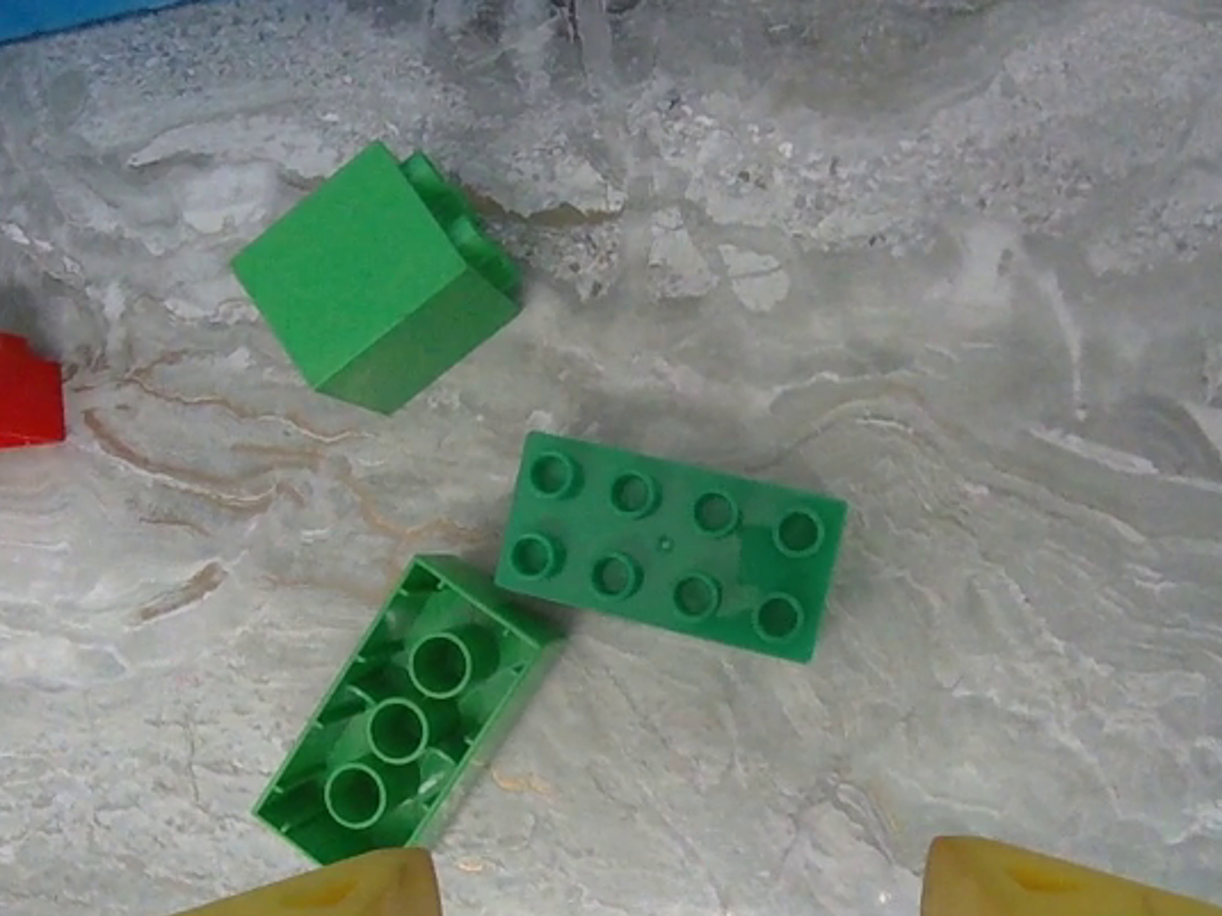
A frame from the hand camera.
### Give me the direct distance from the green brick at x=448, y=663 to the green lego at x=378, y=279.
Close to 7.6 cm.

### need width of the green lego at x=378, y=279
My estimate is 4.4 cm.

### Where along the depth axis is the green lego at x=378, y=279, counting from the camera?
I'd estimate 16.6 cm.

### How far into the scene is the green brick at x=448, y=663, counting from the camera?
Close to 18.1 cm.

